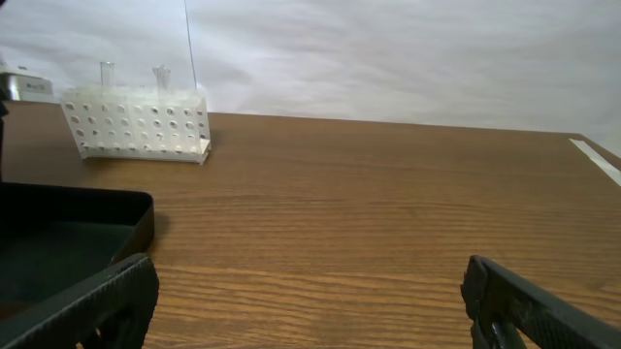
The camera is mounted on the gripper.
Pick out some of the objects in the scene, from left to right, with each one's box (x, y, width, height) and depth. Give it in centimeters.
black plastic tray: [0, 183, 154, 137]; 32.4 cm
white test tube rack: [61, 62, 151, 102]; 43.2 cm
clear glass test tube: [100, 62, 14, 25]; 57.5 cm

